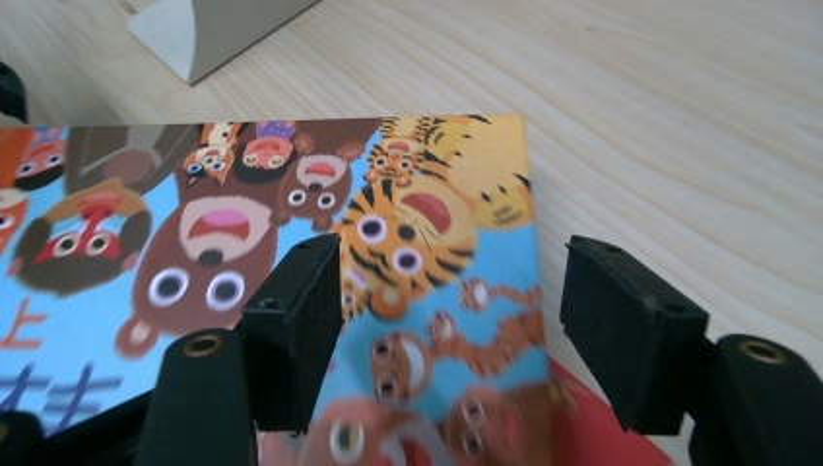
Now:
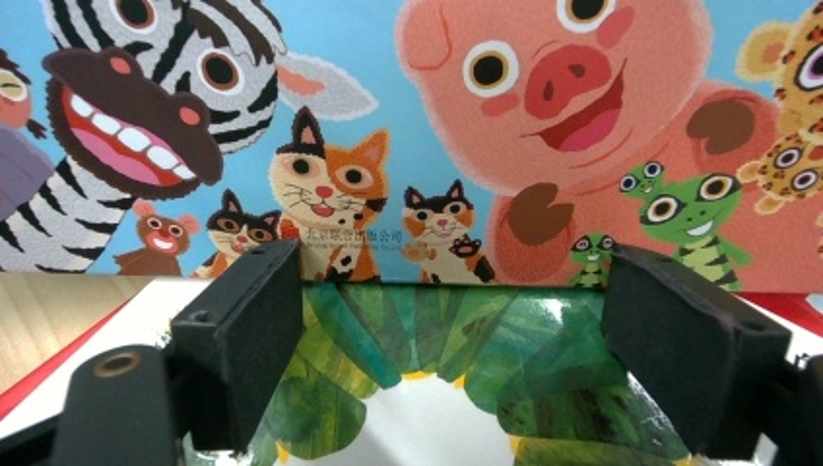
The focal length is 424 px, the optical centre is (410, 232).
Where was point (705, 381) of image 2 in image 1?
on the gripper
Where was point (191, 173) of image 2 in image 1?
out of view
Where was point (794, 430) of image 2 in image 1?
on the gripper
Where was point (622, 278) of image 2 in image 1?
on the gripper
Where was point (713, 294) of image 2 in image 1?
on the gripper
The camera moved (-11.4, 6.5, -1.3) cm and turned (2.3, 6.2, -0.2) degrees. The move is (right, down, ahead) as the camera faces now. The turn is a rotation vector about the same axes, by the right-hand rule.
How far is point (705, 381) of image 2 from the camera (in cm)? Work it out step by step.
Same point in image 1: it moves with the camera, so can't triangulate
Depth ≈ 6.3 cm
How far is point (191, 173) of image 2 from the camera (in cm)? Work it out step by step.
Same point in image 1: out of view, so can't triangulate
Depth ≈ 8.4 cm
